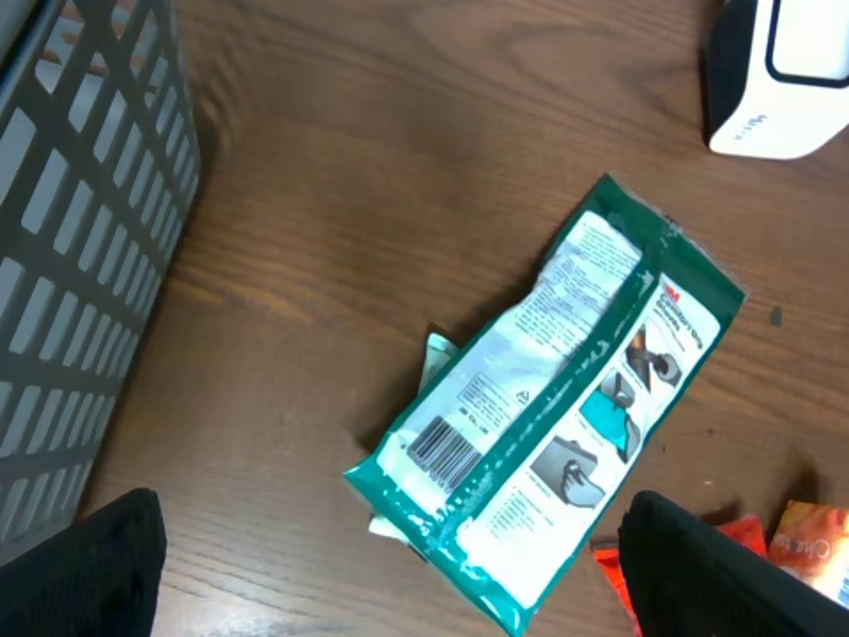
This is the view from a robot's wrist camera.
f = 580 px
Q: If x runs from the photo's left edge rightward, is the barcode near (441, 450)'s x minus the orange packet near (826, 540)'s x negative?
A: Yes.
Q: If a marble started at the orange packet near (826, 540) and rolled straight toward the left edge of the photo, would it cross the photo's centre line?
A: Yes.
